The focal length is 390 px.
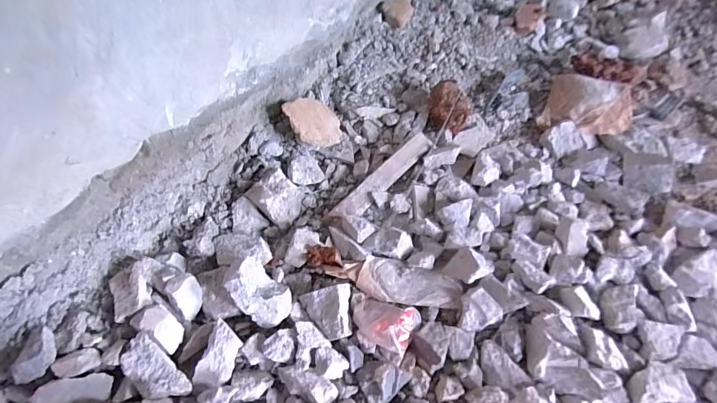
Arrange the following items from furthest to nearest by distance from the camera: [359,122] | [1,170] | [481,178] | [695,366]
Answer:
[359,122] → [481,178] → [695,366] → [1,170]

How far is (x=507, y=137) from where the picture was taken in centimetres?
82.6

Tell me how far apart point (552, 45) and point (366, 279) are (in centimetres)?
83.7

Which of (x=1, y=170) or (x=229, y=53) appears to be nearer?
(x=1, y=170)

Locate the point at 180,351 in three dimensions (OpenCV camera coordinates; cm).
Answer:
(-24.4, 20.5, 52.9)

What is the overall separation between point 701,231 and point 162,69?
89.4 centimetres

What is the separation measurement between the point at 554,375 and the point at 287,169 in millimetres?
528

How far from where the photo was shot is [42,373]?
482 millimetres

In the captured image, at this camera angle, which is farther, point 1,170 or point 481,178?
point 481,178

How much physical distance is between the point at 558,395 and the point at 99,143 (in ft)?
2.304

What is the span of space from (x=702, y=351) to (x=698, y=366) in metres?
0.024

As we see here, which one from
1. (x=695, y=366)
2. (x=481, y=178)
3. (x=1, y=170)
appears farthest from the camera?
(x=481, y=178)

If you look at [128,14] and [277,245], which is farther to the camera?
[277,245]

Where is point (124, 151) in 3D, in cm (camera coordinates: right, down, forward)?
(-32.7, -6.9, 53.8)

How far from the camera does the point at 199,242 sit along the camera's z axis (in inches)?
23.32

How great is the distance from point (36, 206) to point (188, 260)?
202mm

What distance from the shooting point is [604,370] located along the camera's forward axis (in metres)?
0.526

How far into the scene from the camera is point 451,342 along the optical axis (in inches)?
21.44

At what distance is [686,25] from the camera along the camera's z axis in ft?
3.561

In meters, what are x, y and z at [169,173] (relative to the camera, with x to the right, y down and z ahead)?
(-0.310, -0.045, 0.633)

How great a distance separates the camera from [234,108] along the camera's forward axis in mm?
703

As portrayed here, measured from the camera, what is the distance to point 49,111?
1.409 ft

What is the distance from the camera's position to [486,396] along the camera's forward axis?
19.83 inches
